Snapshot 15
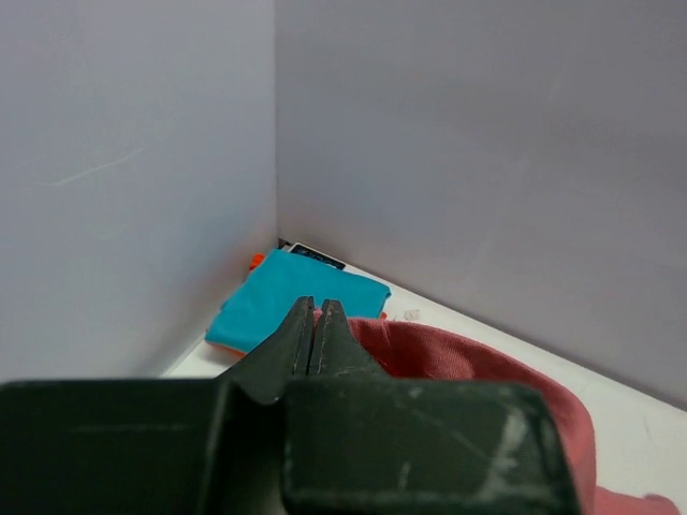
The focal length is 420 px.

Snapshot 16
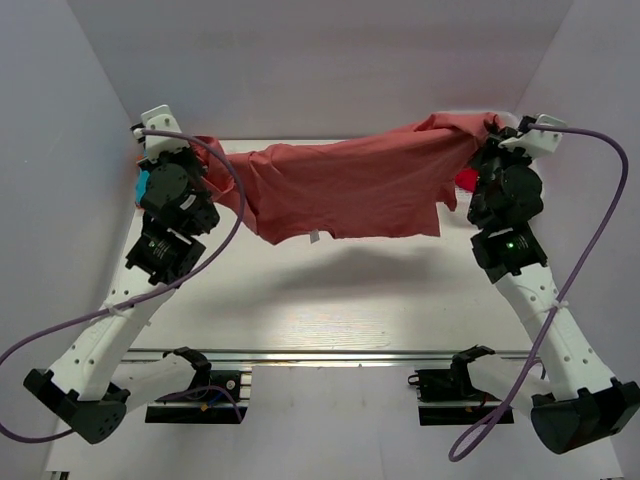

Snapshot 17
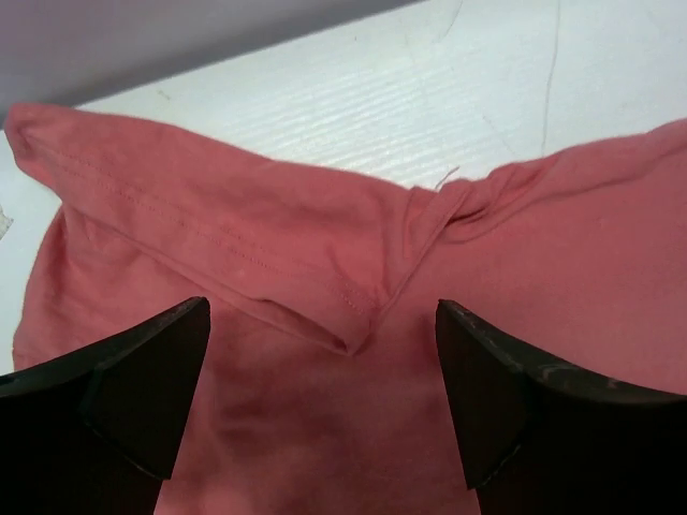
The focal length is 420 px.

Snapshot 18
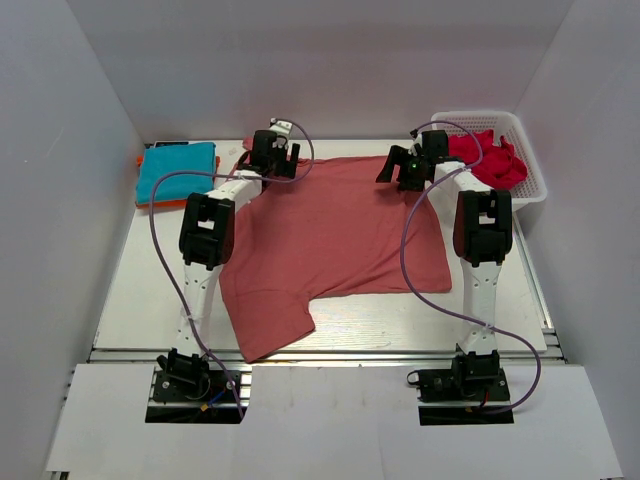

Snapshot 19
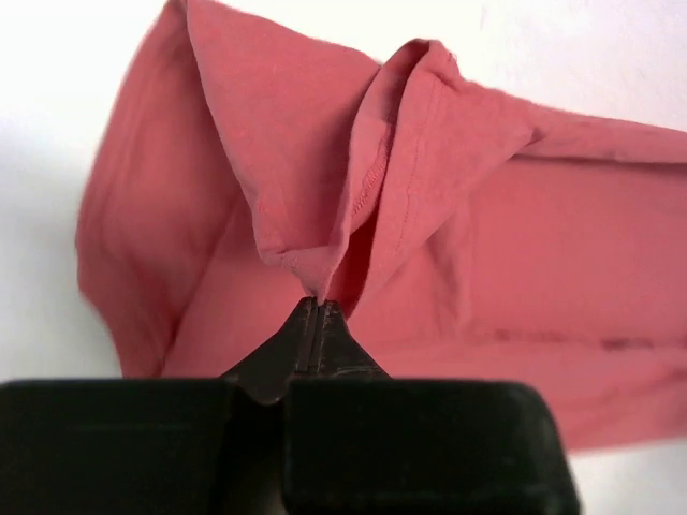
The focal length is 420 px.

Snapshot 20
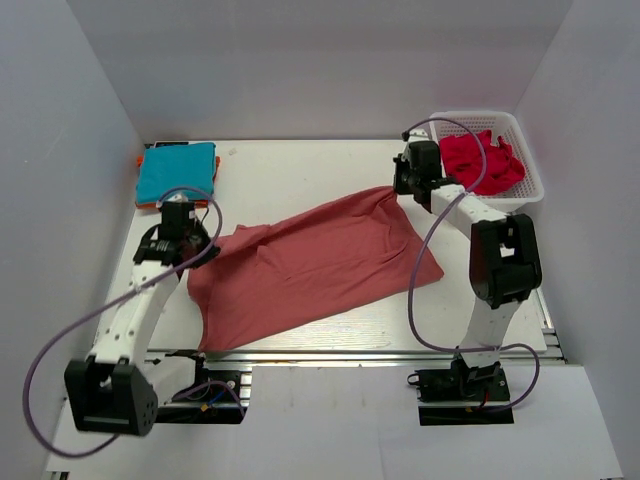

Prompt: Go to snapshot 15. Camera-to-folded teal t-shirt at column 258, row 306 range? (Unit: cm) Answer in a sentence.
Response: From where the picture was taken, the folded teal t-shirt at column 258, row 306 is about 64.1 centimeters away.

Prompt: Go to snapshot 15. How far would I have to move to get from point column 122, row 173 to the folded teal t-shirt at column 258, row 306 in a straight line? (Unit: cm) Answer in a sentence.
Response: The distance separating point column 122, row 173 and the folded teal t-shirt at column 258, row 306 is roughly 27.5 centimeters.

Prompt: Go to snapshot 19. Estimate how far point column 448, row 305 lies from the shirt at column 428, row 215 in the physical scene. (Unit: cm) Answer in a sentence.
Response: The shirt at column 428, row 215 and point column 448, row 305 sit about 8.8 centimeters from each other.

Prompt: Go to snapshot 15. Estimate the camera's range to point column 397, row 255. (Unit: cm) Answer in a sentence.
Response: Point column 397, row 255 is at a depth of 74.7 centimeters.

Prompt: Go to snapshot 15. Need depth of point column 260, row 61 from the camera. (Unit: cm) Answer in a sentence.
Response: The camera is separated from point column 260, row 61 by 58.3 centimeters.

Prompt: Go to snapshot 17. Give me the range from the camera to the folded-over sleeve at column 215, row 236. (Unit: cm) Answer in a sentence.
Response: The folded-over sleeve at column 215, row 236 appears at a camera distance of 19.5 centimeters.

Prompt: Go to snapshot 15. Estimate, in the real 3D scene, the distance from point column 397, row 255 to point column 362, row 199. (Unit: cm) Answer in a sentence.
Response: The vector from point column 397, row 255 to point column 362, row 199 has a length of 12.1 centimeters.

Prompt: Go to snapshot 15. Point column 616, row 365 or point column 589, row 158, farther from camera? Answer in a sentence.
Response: Out of point column 616, row 365 and point column 589, row 158, the one further from the camera is point column 616, row 365.

